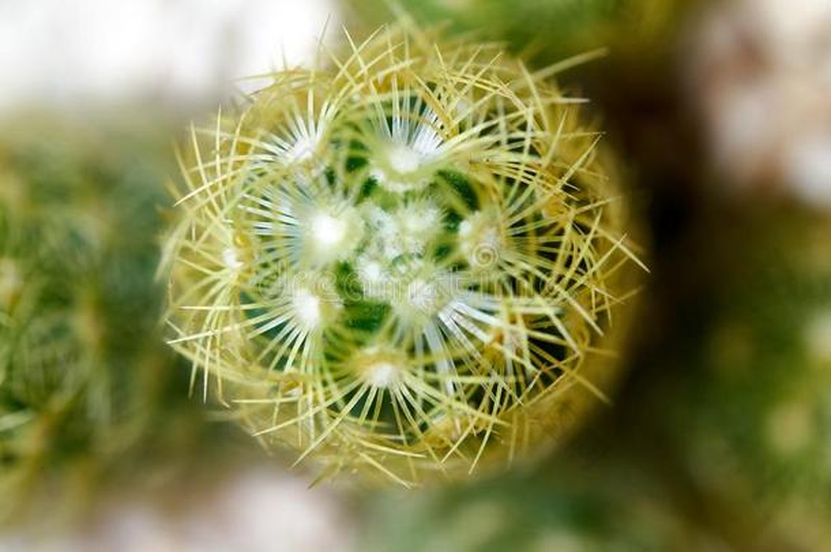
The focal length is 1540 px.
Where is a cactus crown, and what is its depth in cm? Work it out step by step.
Pixel: (395, 255)
Opposite edges: (170, 341), (604, 181)
Span in the image = √((604 - 170)² + (341 - 181)²) = 463 px
Physical span ≈ 2.2 cm
Distance = focal length · physical span / span in the image = 1540 · 2.2 / 463 = 7.3 cm
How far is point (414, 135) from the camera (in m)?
0.073
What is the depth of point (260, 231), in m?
0.073
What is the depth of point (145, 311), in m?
0.094
